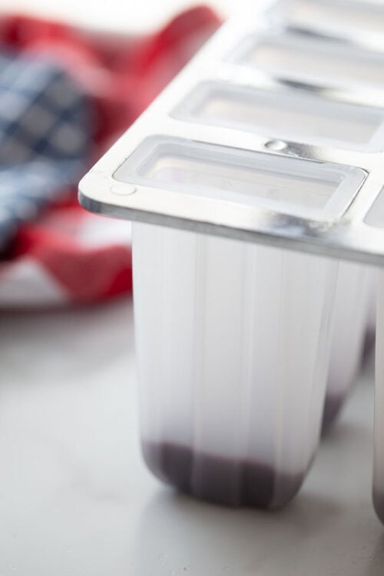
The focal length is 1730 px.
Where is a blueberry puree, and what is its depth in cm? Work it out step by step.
Location: (221, 476)
Edges: (144, 458), (295, 493)
Span in the image = sqrt((295 - 144)^2 + (493 - 458)^2) = 155 px
True span: about 4.5 cm
Depth = focal length * true span / span in the image = 1730 * 4.5 / 155 = 50.2 cm
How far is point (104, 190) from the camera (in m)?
0.453
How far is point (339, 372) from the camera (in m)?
0.536
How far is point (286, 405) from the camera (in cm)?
48.4
